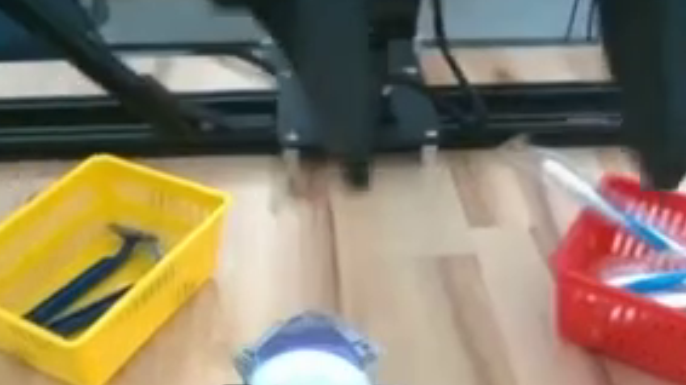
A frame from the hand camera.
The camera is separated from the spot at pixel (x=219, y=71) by 29.3 inches.
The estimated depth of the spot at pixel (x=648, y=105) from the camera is 5.5 inches.
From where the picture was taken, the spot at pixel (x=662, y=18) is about 5.4 inches away.
